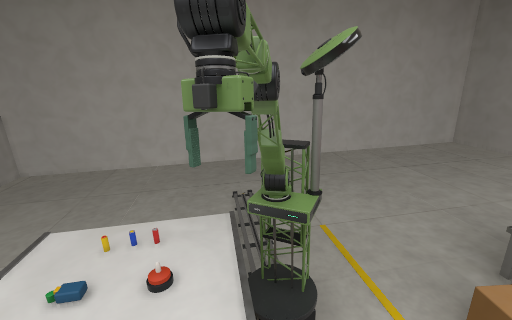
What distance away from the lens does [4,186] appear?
14.659 ft

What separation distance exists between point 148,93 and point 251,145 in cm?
517.7

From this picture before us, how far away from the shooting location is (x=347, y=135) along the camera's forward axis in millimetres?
5949

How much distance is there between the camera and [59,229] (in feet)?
9.863

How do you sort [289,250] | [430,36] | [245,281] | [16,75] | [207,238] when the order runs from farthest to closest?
[430,36]
[16,75]
[289,250]
[207,238]
[245,281]

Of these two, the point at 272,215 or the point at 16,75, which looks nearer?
the point at 272,215

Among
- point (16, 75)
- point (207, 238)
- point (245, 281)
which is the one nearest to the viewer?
point (245, 281)

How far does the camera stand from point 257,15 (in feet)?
16.031

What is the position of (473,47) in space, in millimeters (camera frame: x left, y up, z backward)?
(-5098, 2637, -5832)

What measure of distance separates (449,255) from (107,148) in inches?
223.69

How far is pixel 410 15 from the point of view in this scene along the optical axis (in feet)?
17.778

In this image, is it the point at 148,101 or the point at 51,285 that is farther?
the point at 148,101

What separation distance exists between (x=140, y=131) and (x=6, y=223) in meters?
2.508

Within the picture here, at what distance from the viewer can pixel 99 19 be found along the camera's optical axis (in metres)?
4.452

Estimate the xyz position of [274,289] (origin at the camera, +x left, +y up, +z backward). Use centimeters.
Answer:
(-12.5, -87.8, -168.6)

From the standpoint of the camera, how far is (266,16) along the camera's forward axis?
4920mm

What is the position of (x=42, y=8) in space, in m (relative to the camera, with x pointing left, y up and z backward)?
(3.661, 2.598, -4.267)

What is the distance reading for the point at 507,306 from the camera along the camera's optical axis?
55.14 inches

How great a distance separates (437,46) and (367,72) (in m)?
1.790

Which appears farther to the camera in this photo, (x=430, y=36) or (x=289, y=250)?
(x=430, y=36)

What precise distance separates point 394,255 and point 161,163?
4.566 meters

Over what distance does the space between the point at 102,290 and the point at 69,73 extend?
5070 millimetres

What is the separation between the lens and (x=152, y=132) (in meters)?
5.145
